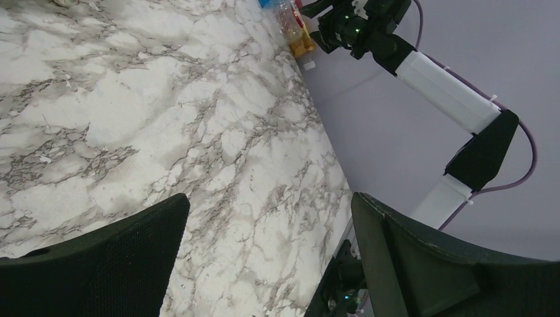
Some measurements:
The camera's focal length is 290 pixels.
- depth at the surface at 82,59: 0.318 m
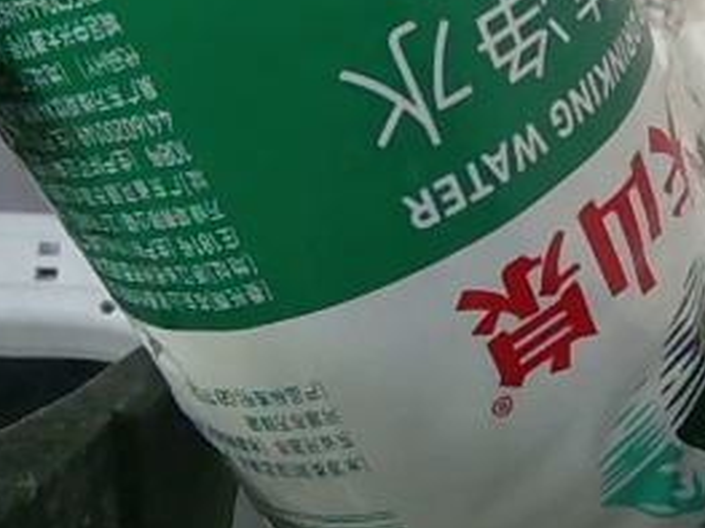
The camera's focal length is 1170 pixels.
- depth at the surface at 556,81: 0.090 m
